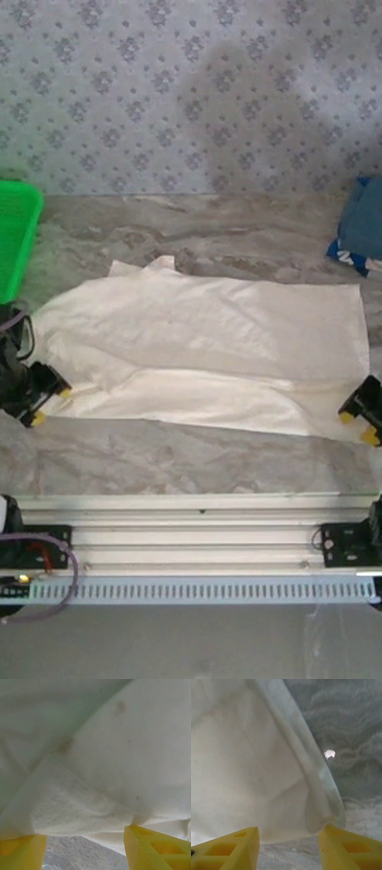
Estimate how far the cream t-shirt at [120, 750] sits to the left or right of the gripper tips. Answer in a sentence. -> The lateral offset of the cream t-shirt at [120, 750] from the gripper fingertips is 2.1 centimeters right.
How far forward is the cream t-shirt at [120, 750], measured from the fingertips along where the gripper points? Answer in a sentence. -> The axial distance from the jaws to the cream t-shirt at [120, 750] is 2.0 centimeters.
